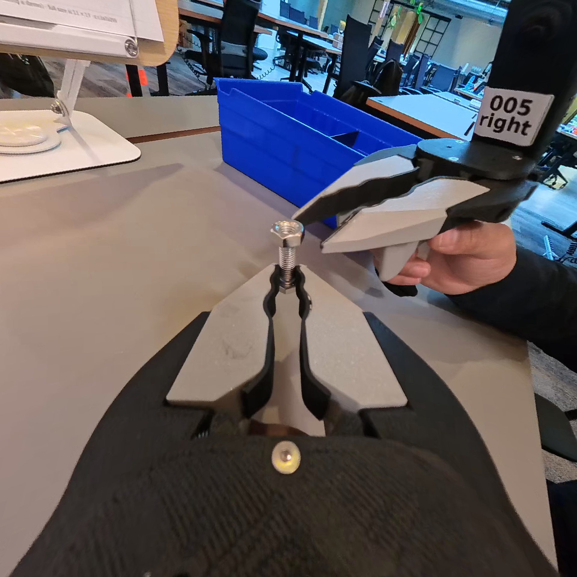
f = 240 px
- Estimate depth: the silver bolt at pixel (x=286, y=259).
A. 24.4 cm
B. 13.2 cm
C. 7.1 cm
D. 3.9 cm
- B.
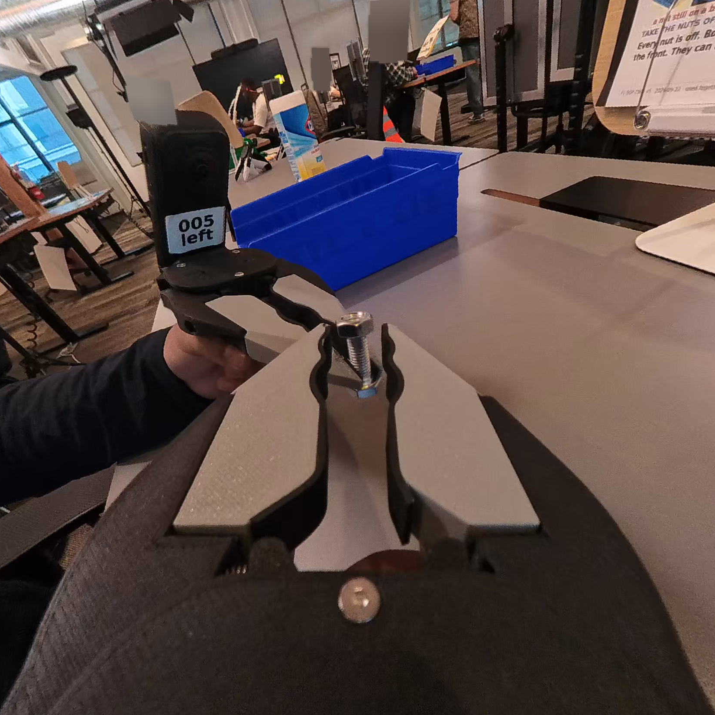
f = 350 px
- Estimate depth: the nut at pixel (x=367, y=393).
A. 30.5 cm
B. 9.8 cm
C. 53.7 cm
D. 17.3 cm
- D.
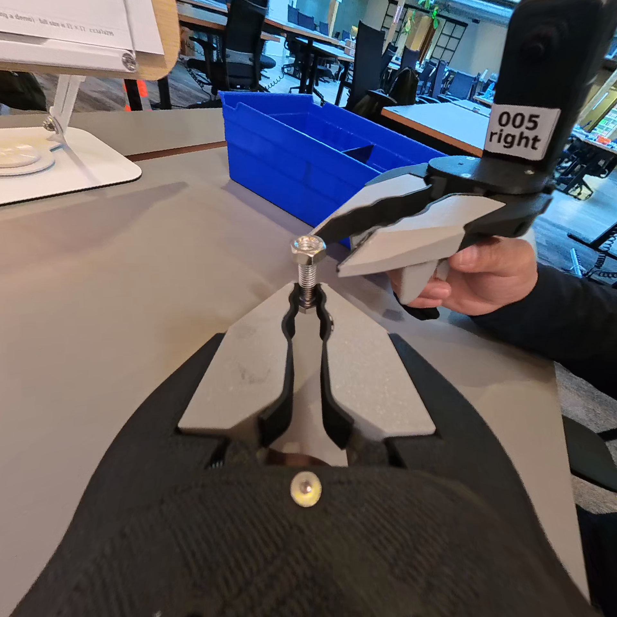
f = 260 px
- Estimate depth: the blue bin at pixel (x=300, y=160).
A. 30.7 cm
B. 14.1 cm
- A.
